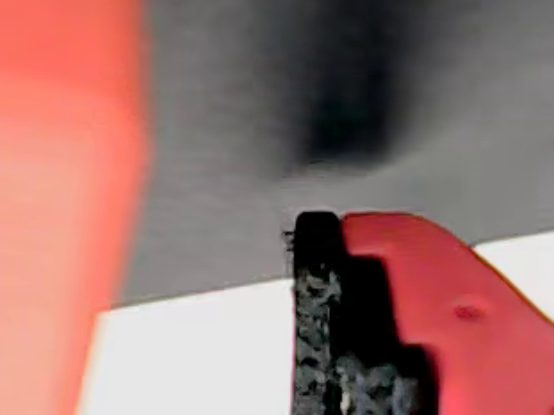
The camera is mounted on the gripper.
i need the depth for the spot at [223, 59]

5.7 centimeters

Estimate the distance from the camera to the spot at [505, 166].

6.0 centimeters

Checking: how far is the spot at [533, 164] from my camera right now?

6.0 centimeters

